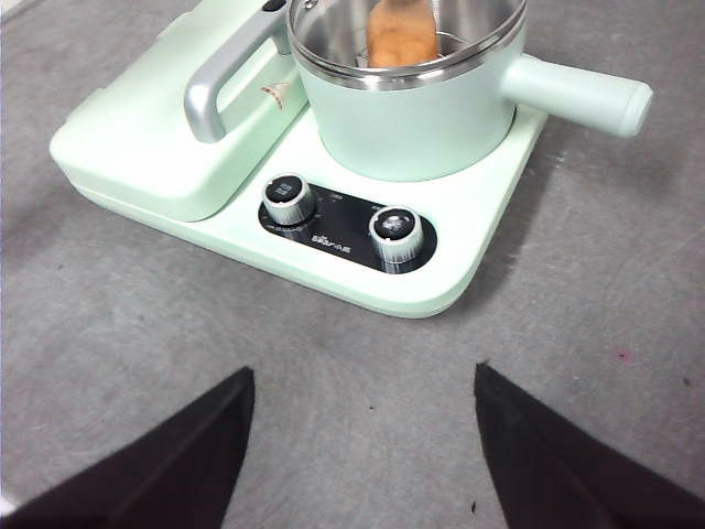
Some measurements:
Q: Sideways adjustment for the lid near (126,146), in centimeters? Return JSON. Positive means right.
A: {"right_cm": -17.8}
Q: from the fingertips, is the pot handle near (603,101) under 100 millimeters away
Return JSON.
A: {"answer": false}
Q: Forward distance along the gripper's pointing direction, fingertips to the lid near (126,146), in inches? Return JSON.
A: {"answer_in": 11.0}
